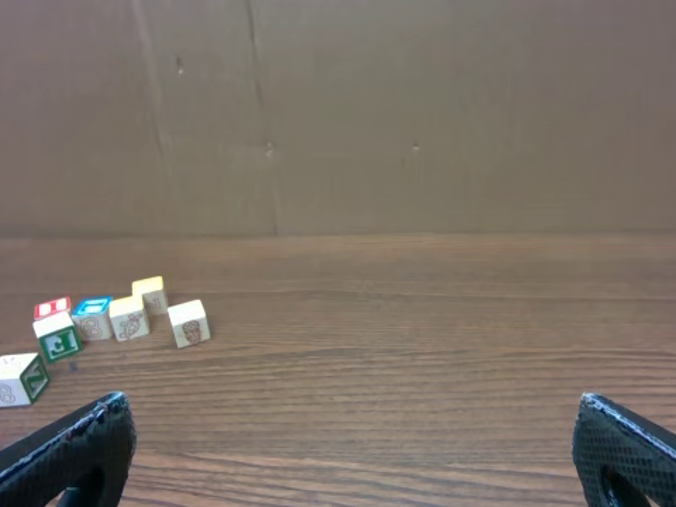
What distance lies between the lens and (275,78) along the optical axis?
1.855 feet

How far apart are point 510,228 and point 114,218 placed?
1.874 feet

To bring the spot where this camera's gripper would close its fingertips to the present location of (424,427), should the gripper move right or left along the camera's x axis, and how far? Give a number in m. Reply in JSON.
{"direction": "right", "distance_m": 0.060}

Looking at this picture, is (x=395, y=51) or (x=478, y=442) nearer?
(x=478, y=442)

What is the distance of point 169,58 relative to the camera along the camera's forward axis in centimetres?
57.2

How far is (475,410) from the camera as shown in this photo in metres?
0.335

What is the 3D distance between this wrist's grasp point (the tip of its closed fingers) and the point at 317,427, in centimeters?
25.6

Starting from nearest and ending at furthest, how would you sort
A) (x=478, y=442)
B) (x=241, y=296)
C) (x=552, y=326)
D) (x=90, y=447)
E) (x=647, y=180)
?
(x=90, y=447)
(x=478, y=442)
(x=552, y=326)
(x=241, y=296)
(x=647, y=180)

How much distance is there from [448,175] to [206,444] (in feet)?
1.398

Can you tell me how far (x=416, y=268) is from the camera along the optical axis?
21.17 inches

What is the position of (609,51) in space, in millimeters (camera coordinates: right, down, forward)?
(306, -228, 501)

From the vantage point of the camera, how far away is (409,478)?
28.9 centimetres

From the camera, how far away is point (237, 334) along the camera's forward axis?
444mm

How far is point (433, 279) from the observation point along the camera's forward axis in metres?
0.511

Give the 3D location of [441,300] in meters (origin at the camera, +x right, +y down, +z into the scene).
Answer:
(0.107, 0.049, 0.470)

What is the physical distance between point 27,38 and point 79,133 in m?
0.125

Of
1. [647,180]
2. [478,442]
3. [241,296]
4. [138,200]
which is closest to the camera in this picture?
[478,442]

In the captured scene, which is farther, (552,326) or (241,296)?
(241,296)

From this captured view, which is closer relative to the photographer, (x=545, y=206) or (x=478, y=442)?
(x=478, y=442)

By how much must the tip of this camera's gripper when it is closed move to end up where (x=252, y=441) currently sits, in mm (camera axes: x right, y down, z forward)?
(-63, 99, 230)

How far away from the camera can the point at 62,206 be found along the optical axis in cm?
69.1

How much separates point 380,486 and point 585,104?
1.586ft

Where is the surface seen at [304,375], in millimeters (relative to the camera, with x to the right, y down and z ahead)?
(-27, 102, 384)

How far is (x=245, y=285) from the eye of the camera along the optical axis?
0.531 meters

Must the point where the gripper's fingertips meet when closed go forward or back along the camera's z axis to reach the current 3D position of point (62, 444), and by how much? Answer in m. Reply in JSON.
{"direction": "back", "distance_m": 0.021}

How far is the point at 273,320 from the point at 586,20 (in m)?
0.469

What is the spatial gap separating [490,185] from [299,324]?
316mm
